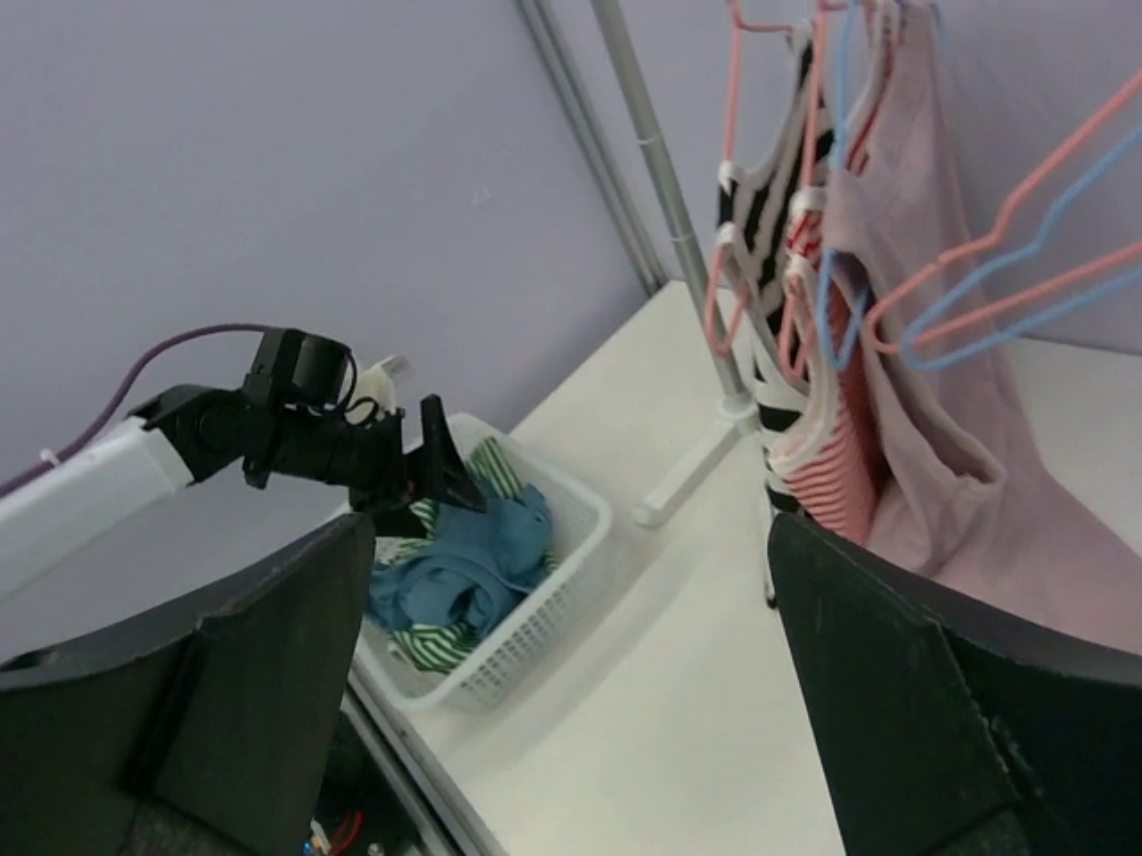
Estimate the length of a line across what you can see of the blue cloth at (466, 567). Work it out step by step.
Actual span ~ 19.6 cm
Edge pixels: (405, 629), (540, 494)
Apparent span = sqrt((540 - 405)**2 + (629 - 494)**2) = 191 px
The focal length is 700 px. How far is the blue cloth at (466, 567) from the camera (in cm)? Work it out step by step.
Depth = focal length * actual span / apparent span = 700 * 19.6 / 191 = 71.8 cm
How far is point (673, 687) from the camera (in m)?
0.617
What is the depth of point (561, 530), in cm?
77.8
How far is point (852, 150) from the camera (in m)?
0.449
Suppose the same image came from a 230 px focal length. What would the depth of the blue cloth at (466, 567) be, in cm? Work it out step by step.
Depth = focal length * actual span / apparent span = 230 * 19.6 / 191 = 23.6 cm
